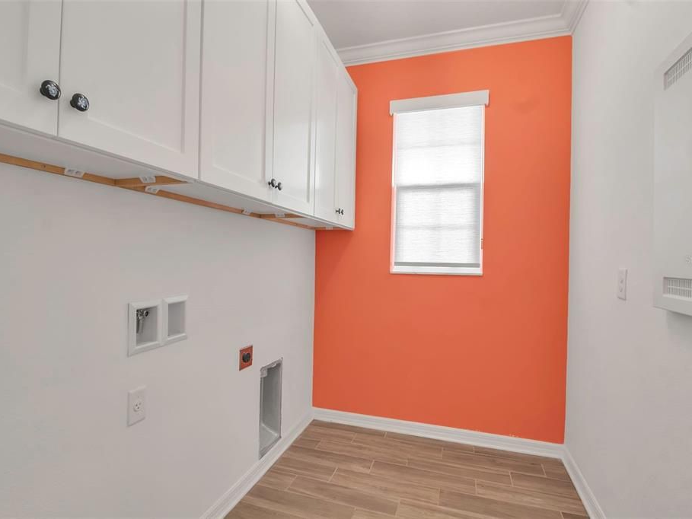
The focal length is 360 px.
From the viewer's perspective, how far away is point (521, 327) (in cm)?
246

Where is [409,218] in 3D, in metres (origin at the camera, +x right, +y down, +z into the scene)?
(0.47, -0.31, 2.71)

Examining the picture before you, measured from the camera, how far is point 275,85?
1.56 meters

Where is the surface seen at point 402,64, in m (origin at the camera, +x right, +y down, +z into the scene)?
(0.42, -1.46, 2.72)

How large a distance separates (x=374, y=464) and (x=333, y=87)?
2367 mm

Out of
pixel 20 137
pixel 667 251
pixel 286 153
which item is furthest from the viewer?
pixel 286 153

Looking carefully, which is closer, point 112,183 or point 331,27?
point 112,183

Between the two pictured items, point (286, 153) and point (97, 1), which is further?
point (286, 153)

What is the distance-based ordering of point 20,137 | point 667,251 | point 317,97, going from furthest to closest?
point 317,97
point 667,251
point 20,137

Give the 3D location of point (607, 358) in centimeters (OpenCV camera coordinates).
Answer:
(122, 46, 171)

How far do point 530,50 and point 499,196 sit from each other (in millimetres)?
998

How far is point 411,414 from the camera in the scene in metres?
2.66

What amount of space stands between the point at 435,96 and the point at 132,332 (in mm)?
2436

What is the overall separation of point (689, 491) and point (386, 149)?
2.36m

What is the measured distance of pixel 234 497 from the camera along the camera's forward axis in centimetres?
183

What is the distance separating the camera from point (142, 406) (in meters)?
1.29

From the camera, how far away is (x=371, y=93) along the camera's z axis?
2.78 m

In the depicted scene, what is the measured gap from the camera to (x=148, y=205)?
1.32m

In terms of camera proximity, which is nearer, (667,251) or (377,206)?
(667,251)

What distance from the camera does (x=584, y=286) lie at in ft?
6.84

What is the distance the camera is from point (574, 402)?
2201 mm

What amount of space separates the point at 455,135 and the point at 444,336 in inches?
56.9

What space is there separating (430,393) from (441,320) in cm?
53
